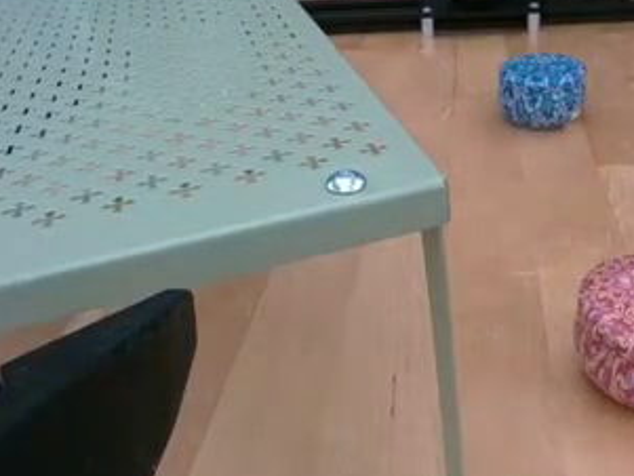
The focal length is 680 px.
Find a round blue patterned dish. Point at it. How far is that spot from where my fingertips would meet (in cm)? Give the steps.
Where the fingertips would meet: pixel (437, 322), depth ≈ 11.0 cm
Round blue patterned dish: pixel (540, 76), depth ≈ 48.7 cm
Ahead = object depth - fingertip depth = 48.7 - 11.0 = 37.7 cm
Right of the fingertips ≈ 10.8 cm
Down from the fingertips ≈ -10.9 cm
Straight-line distance = sqrt(ahead^2 + right^2 + down^2) = sqrt(37.7^2 + 10.8^2 + (-10.9)^2) = 40.7 cm
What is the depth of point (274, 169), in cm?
17.5
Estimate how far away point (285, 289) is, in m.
0.363
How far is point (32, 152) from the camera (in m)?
0.197
